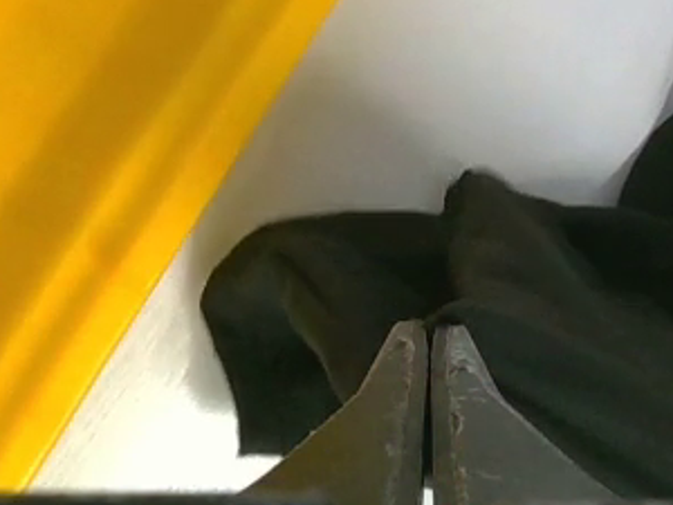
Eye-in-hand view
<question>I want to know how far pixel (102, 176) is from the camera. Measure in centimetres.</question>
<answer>Pixel (102, 176) sits about 28.7 cm away.</answer>
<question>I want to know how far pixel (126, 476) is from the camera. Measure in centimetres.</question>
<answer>Pixel (126, 476) sits about 31.3 cm away.</answer>
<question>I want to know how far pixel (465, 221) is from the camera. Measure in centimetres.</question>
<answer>Pixel (465, 221) sits about 31.3 cm away.</answer>
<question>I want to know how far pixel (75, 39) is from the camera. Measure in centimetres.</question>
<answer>Pixel (75, 39) sits about 28.0 cm away.</answer>
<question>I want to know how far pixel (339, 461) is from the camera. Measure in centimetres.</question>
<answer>Pixel (339, 461) sits about 9.0 cm away.</answer>
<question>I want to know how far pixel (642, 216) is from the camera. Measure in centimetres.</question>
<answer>Pixel (642, 216) sits about 35.2 cm away.</answer>
